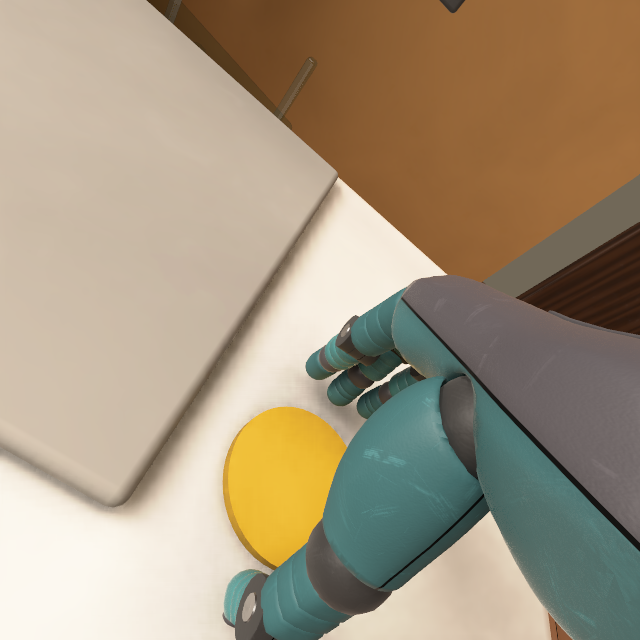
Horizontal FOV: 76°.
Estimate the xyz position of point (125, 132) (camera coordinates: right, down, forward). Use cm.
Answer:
(-10.3, -9.9, 21.6)

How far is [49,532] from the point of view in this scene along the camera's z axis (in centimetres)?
12.2

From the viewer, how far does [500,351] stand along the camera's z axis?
76 millimetres

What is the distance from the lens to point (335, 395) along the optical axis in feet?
0.656

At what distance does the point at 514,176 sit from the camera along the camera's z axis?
1.300 meters

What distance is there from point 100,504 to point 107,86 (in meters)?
0.217

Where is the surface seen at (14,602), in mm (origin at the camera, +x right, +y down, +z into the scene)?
(-83, 76, 110)

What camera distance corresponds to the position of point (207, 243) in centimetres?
20.9

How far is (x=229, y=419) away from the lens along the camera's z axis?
6.96 inches

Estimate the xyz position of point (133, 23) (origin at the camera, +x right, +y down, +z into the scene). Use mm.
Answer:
(-126, -201, 276)

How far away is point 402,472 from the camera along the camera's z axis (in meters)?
0.079

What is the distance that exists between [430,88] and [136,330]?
1323 mm

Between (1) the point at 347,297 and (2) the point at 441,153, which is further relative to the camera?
(2) the point at 441,153

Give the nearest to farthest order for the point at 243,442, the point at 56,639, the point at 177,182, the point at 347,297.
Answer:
1. the point at 56,639
2. the point at 243,442
3. the point at 177,182
4. the point at 347,297

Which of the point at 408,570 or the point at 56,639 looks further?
the point at 56,639

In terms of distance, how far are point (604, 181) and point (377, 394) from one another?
141.5 cm

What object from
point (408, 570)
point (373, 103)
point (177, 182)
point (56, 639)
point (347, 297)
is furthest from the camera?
point (373, 103)

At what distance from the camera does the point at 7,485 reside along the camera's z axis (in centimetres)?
12.2

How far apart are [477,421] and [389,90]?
1.388m

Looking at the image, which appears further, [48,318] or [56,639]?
[48,318]

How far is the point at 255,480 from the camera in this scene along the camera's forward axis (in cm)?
16.4

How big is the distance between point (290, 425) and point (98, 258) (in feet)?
0.358

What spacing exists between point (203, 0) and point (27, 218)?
4.708ft
